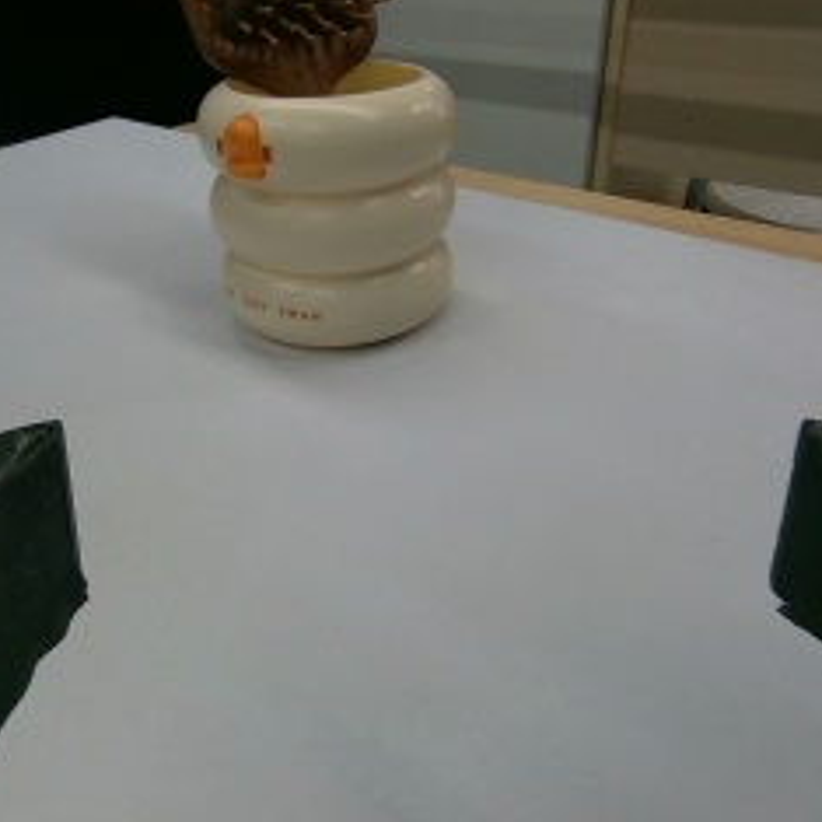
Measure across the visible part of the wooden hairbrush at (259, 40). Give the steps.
Physical span ≈ 7.1 cm
Opposite edges: (197, 40), (372, 40)
Span in the image = 372 − 197 = 175 px
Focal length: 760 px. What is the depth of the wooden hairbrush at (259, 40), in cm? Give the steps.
Distance from the camera = focal length × physical span ÷ span in the image = 760 × 7.1 ÷ 175 = 30.8 cm
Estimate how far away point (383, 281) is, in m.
0.304
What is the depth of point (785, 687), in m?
0.177
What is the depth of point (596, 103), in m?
1.414
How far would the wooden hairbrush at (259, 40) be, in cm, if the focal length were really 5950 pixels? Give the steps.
Distance from the camera = focal length × physical span ÷ span in the image = 5950 × 7.1 ÷ 175 = 241.4 cm
